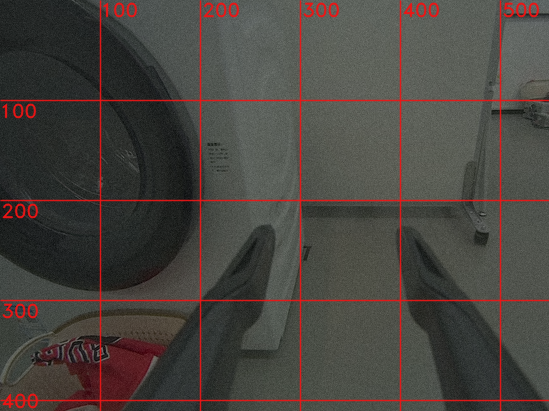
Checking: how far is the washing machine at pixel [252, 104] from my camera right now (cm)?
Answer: 47.3 centimetres
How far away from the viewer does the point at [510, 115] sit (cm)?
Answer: 238.7 centimetres
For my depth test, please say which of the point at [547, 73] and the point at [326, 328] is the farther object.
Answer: The point at [547, 73]
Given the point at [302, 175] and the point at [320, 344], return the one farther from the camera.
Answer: The point at [302, 175]
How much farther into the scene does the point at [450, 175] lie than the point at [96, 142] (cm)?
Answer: 41.7 centimetres
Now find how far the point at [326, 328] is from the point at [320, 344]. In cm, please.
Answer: 4.3 centimetres
